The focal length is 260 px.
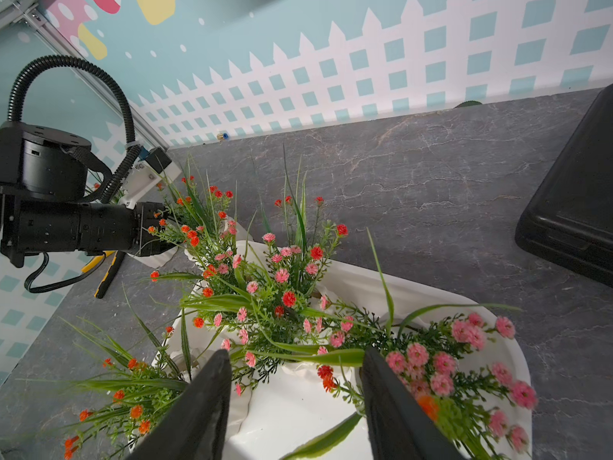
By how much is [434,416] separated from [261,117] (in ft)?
2.099

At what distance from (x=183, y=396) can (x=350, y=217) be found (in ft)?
1.143

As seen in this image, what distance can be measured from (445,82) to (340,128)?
19.2 cm

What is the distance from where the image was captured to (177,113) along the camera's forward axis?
71.8cm

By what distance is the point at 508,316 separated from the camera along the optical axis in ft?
0.871

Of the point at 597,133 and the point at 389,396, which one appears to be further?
the point at 597,133

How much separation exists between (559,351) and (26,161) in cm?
51.9

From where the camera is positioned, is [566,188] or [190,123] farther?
[190,123]

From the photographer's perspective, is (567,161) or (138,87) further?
(138,87)

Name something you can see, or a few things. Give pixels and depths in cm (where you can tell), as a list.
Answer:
- black case (605, 198)
- pink-flowered foliage (432, 370): 13.8 cm

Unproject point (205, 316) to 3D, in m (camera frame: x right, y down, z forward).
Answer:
(-0.091, 0.072, 0.230)

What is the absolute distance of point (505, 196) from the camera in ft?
1.065

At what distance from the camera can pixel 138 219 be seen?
32.7cm

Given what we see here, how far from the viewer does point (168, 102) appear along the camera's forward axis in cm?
69.6

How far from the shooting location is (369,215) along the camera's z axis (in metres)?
0.387

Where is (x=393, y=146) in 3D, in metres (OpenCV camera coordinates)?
(0.146, -0.132, 0.437)

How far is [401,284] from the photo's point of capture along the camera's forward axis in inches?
9.74

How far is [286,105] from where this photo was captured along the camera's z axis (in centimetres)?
58.4
